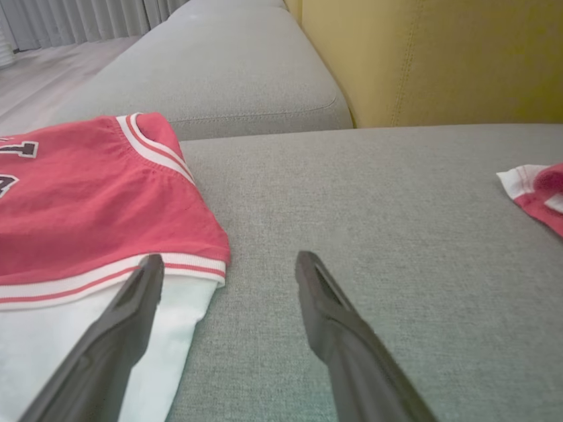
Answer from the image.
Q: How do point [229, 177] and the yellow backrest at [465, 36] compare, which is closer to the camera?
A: point [229, 177]
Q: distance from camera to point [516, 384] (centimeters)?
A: 15.2
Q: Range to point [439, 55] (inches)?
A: 17.9
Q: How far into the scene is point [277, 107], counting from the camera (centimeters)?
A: 54.8
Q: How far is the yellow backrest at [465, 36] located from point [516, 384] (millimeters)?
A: 419
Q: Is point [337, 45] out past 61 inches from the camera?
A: no
